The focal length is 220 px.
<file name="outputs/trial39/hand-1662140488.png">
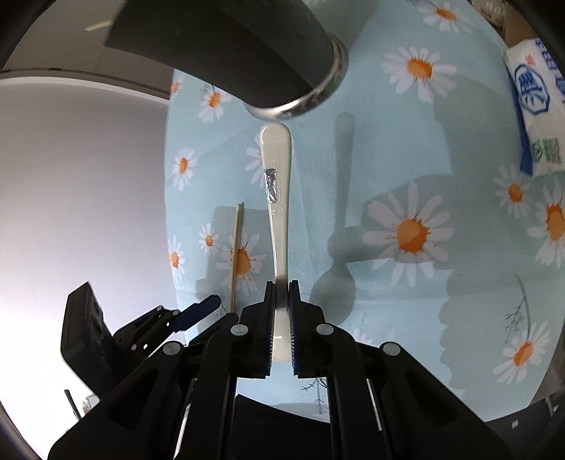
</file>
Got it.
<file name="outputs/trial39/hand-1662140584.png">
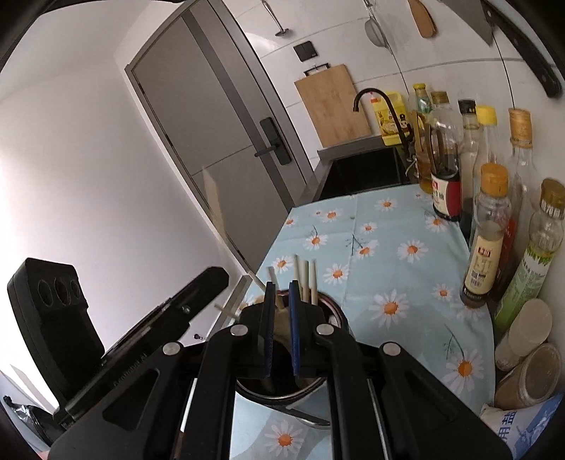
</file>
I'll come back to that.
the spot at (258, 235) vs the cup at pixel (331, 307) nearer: the cup at pixel (331, 307)
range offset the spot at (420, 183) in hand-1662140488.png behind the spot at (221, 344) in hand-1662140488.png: 0.040 m
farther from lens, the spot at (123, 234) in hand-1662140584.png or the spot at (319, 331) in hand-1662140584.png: the spot at (123, 234) in hand-1662140584.png
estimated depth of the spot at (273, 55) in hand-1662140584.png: 0.769 m
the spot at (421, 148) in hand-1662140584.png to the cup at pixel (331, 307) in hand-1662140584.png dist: 0.447 m
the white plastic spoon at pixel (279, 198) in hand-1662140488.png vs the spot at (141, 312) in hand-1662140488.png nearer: the white plastic spoon at pixel (279, 198) in hand-1662140488.png
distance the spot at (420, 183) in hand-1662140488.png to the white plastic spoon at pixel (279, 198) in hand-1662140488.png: 0.084 m
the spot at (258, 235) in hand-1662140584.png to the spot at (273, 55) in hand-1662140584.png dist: 1.211 m
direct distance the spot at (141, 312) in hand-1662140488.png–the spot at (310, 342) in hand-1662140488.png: 1.430 m
